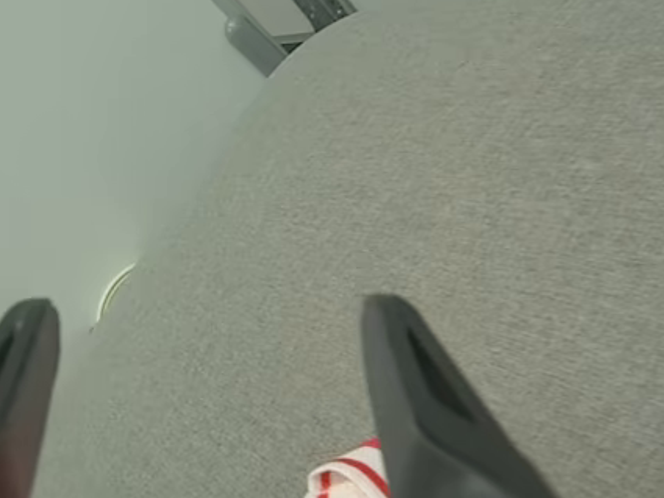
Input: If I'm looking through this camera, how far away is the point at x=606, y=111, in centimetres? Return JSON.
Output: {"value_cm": 35.3}
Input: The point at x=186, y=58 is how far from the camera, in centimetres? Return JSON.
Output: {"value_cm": 97.2}
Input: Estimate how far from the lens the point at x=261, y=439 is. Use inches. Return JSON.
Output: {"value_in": 14.4}
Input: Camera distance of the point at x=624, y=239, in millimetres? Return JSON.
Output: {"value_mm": 307}
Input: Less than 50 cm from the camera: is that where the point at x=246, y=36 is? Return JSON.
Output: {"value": false}
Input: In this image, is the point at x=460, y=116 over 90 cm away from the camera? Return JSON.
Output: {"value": false}
